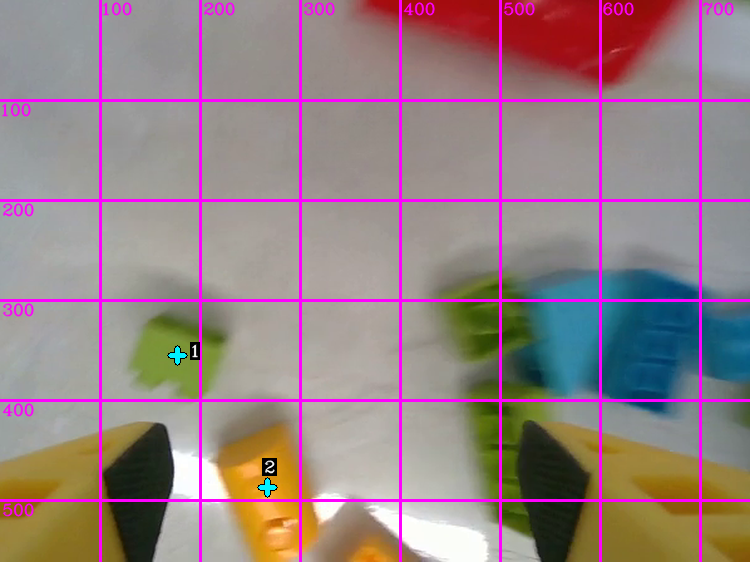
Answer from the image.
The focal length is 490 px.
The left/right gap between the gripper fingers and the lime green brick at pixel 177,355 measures 6.2 cm left.
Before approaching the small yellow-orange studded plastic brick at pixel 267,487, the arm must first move 2.9 cm left and 9.0 cm down.
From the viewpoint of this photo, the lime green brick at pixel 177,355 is 18.4 cm away.
